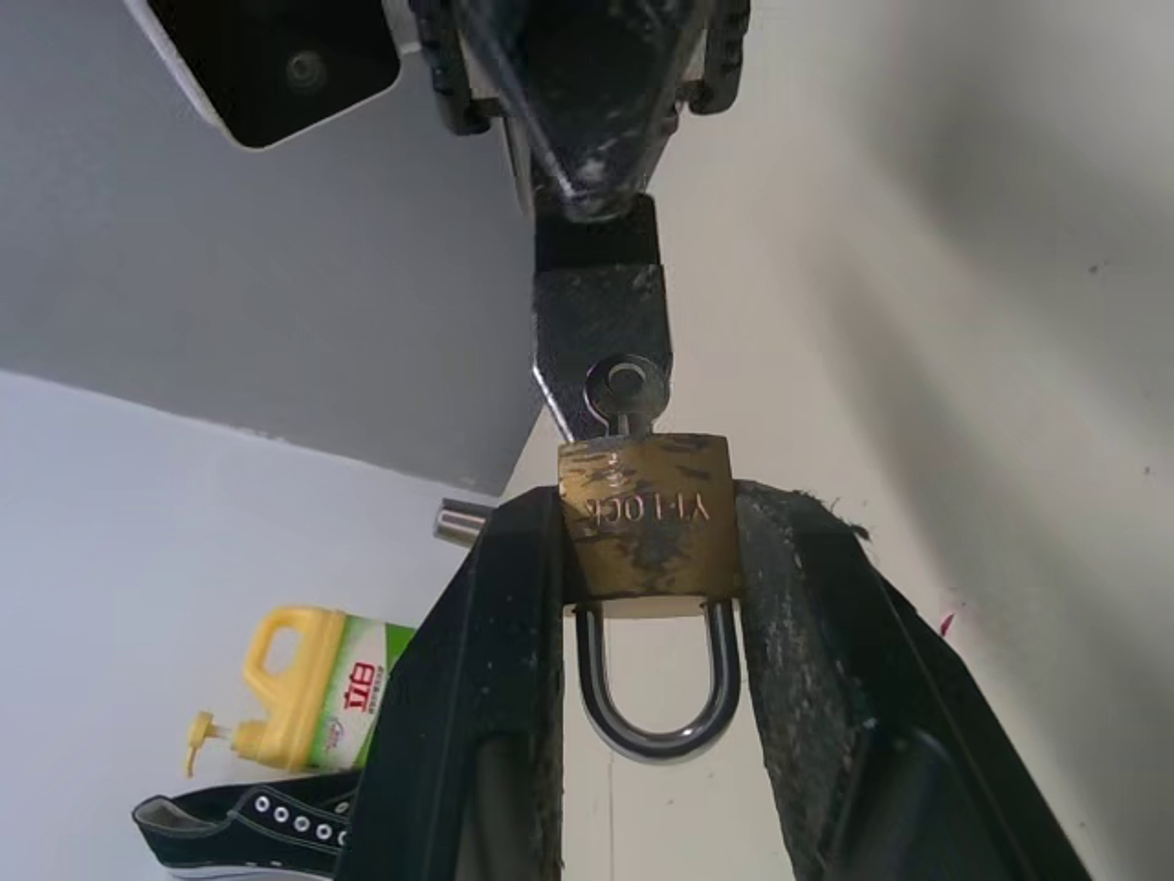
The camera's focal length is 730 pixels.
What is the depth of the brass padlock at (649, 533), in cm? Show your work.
Physical size ~ 2.1 cm
Endpoints: (645, 435), (653, 596)
Apparent size = sqrt((653 - 645)**2 + (596 - 435)**2) = 161 px
Distance = focal length * physical size / apparent size = 730 * 2.1 / 161 = 9.5 cm
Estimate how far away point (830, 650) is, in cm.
6.4
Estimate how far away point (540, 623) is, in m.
0.068
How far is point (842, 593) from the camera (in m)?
0.069
